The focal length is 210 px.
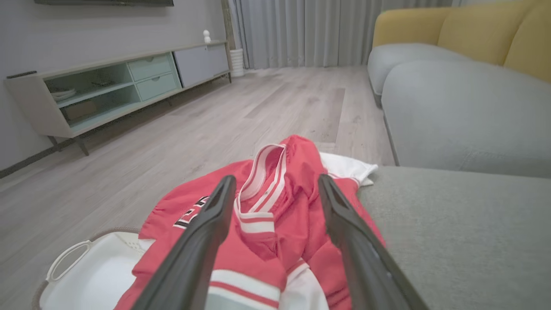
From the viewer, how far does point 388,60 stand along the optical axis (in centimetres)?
146.7

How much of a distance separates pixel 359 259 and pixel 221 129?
4.947ft

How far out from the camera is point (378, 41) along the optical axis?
225.8 cm

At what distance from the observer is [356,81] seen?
2.325 meters

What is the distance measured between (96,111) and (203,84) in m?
1.525

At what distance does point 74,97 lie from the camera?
50.72 inches

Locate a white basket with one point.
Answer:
(86, 280)

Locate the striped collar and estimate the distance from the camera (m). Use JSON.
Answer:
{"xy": [258, 190], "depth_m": 0.261}

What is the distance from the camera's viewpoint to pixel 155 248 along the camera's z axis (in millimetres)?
211

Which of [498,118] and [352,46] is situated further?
[352,46]

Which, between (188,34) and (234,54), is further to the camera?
(234,54)

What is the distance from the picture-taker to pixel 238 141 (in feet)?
4.300

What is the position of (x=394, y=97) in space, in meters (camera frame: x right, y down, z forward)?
(0.579, -0.333, 1.020)

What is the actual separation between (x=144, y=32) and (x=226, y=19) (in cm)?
131.2

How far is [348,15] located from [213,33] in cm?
189.2

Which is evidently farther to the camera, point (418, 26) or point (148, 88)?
point (418, 26)

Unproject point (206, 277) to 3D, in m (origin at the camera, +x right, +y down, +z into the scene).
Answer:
(-0.023, 0.037, 0.068)

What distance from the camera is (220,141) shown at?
4.377ft

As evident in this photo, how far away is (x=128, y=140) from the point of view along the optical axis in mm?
1472
